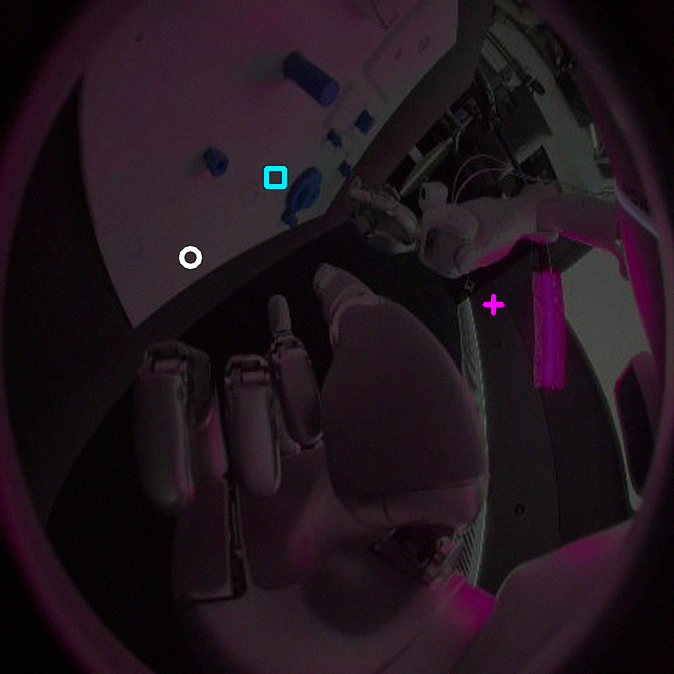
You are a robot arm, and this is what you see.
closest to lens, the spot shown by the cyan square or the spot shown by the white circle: the spot shown by the white circle
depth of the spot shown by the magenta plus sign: 1724 millimeters
